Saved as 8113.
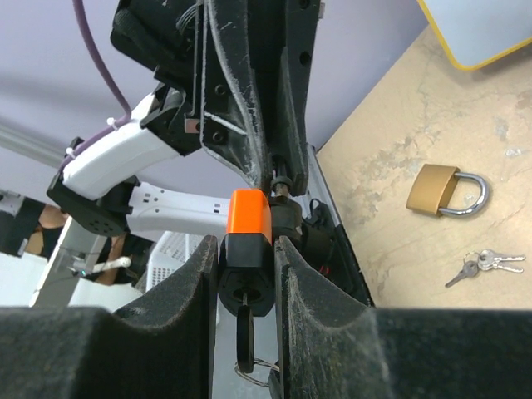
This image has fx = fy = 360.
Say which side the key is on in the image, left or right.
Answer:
right
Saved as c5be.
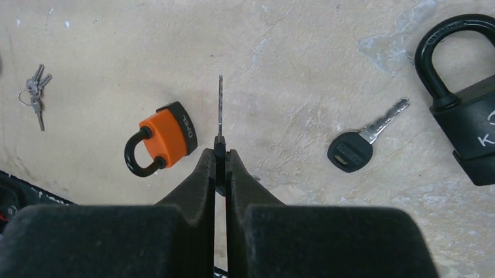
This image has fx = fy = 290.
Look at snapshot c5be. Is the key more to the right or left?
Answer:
right
